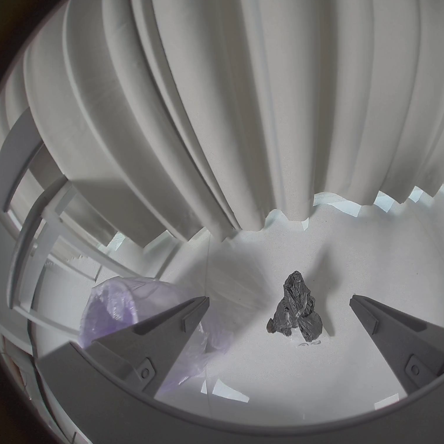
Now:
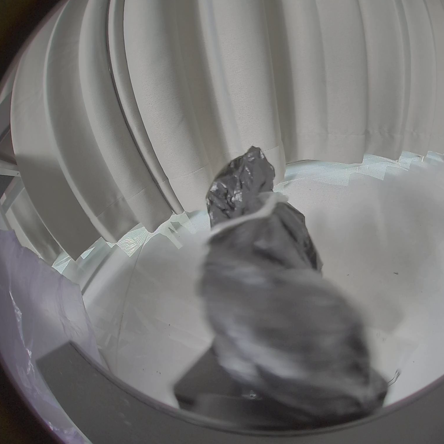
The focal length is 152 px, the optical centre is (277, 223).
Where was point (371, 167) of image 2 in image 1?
[381, 200]
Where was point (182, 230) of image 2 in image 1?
[240, 238]
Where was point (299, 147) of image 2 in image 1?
[327, 185]
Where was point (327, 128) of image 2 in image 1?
[350, 176]
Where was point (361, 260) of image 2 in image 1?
[342, 280]
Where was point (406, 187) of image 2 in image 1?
[398, 229]
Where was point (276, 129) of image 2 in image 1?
[311, 188]
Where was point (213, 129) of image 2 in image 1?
[266, 177]
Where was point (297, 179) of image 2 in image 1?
[320, 210]
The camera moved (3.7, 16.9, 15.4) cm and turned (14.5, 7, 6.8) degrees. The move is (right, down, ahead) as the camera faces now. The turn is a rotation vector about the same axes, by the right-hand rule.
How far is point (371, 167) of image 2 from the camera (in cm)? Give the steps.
Match in image 1: (381, 200)
Lens distortion: too large to triangulate
Estimated depth ≈ 38.3 cm
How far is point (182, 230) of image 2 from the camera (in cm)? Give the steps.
Match in image 1: (240, 238)
Lens distortion: too large to triangulate
Estimated depth ≈ 29.3 cm
